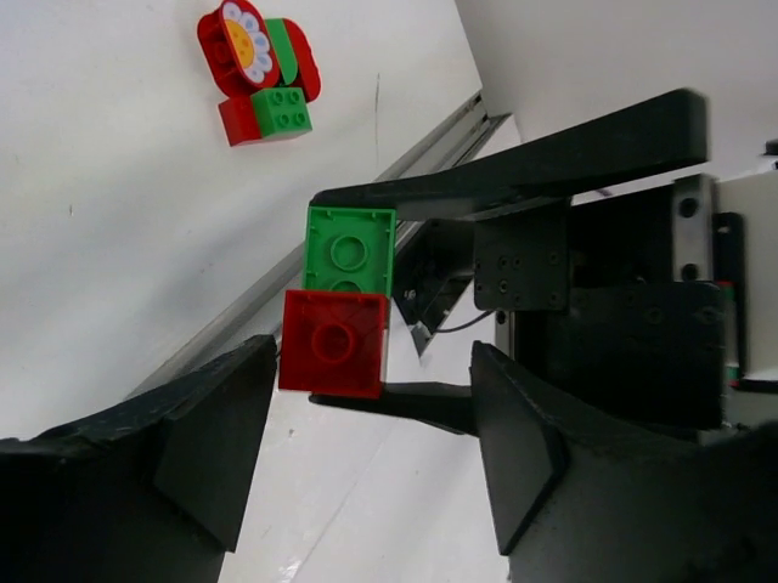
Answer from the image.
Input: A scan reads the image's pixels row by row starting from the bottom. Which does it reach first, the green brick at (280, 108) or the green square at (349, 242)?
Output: the green square
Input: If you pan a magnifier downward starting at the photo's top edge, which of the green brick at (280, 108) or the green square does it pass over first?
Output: the green brick
